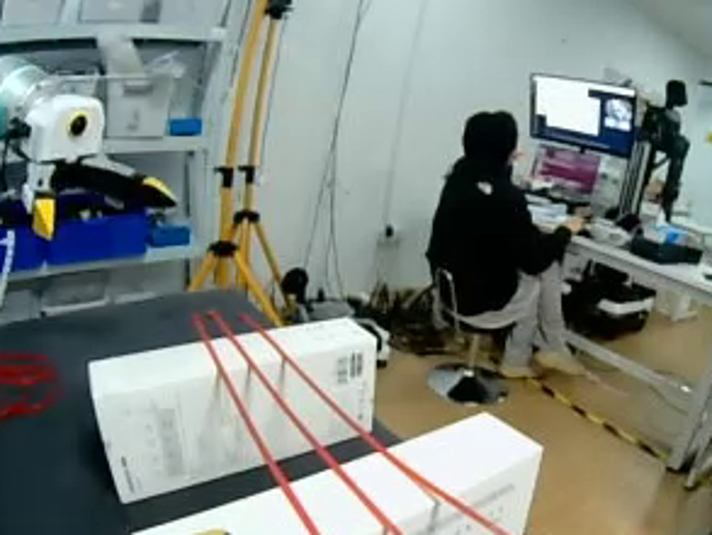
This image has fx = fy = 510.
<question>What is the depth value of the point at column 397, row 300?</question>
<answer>Around 2.927 meters.</answer>
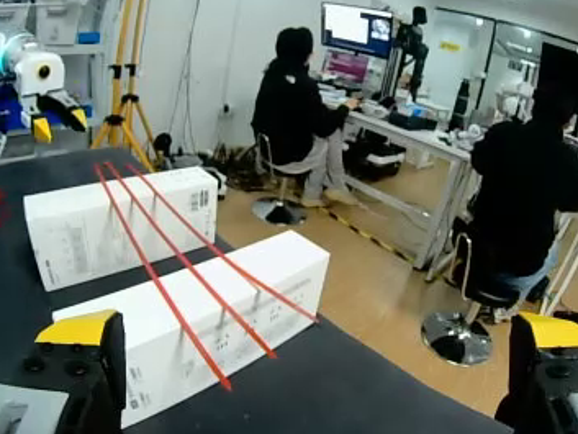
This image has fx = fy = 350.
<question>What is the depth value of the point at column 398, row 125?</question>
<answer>Around 1.811 meters.</answer>
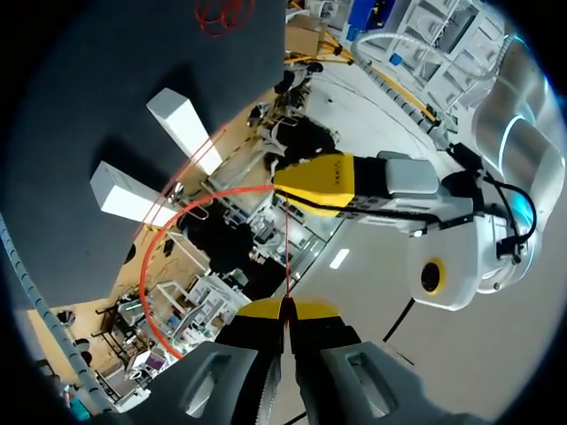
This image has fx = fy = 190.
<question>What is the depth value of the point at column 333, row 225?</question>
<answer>Around 6.363 meters.</answer>
